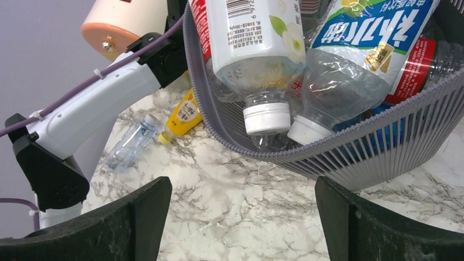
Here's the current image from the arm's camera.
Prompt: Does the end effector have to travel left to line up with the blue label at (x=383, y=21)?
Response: nope

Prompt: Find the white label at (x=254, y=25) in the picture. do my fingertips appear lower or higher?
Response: lower

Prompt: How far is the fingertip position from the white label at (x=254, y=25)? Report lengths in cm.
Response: 8.8 centimetres

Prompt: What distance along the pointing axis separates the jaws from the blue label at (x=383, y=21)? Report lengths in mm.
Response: 82 millimetres

